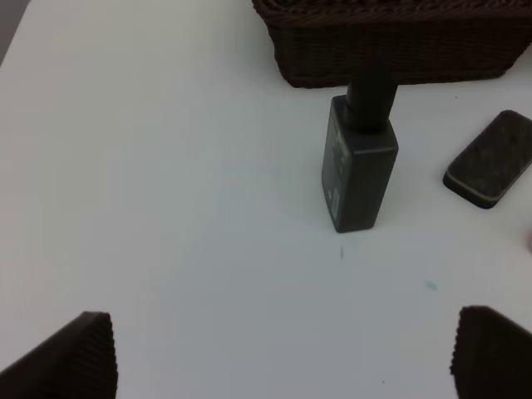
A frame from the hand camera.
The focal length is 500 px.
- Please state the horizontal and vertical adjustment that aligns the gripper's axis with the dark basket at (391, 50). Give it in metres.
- Right 0.111 m and up 0.021 m.
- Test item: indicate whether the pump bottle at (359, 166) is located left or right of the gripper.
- Right.
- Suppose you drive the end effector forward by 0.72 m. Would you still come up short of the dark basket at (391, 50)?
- No.
